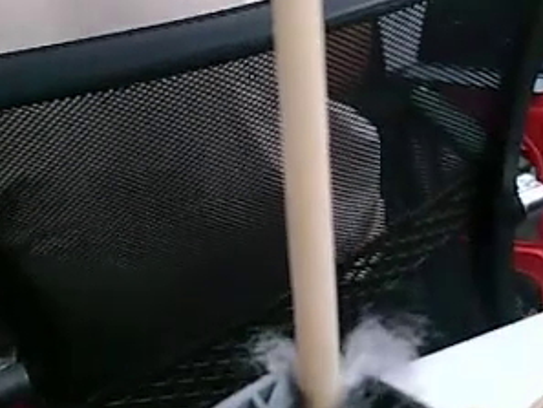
The camera is separated from the spot at pixel (185, 363) by 0.63m.
The distance from the camera to the spot at pixel (141, 401) is 0.64m.
The depth of the spot at pixel (260, 407) is 0.11m.
The 3D distance between the spot at pixel (112, 357) and the spot at pixel (141, 401) comes to 0.05m.
